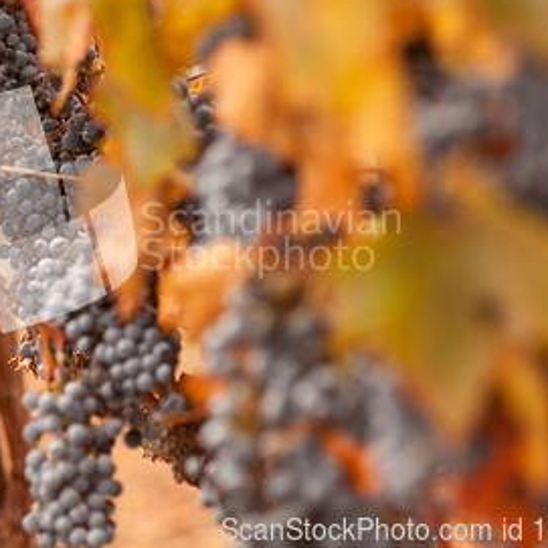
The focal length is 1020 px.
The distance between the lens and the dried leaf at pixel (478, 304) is 43 centimetres.
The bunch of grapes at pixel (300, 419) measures 10 centimetres across.
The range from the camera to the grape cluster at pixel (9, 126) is 74 centimetres.
